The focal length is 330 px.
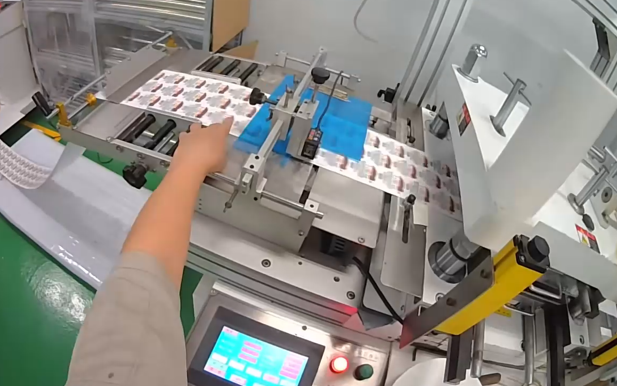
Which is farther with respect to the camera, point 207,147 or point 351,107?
point 351,107

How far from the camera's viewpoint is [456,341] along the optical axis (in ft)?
1.48

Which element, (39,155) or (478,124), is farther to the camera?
(39,155)

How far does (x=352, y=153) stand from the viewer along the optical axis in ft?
2.10

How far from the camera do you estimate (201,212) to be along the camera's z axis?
550mm

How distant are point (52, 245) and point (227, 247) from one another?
52.23 inches

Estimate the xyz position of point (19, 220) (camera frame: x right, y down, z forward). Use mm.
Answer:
(-1512, 167, 1230)

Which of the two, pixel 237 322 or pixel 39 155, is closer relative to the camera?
pixel 237 322

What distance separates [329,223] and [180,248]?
0.25 meters

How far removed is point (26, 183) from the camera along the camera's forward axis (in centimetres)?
130.9

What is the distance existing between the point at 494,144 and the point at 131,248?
1.720 ft

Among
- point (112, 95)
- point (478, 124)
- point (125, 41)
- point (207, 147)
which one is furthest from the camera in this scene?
point (125, 41)

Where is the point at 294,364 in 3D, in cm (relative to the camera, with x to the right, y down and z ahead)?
(-1.5, 29.3, 50.8)

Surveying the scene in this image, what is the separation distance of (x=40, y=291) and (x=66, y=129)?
1.18 metres

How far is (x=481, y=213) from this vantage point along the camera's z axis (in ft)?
1.39

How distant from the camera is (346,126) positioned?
2.278 feet

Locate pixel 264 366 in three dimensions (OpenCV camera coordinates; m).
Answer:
(-0.066, 0.292, 0.493)

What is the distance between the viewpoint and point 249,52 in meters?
1.55

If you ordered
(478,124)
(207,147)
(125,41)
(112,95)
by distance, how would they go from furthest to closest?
(125,41)
(112,95)
(478,124)
(207,147)

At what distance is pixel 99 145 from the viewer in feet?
1.71

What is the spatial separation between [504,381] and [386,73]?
183.2cm

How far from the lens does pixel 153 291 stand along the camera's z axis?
0.814 ft

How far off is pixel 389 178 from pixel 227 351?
1.407 ft
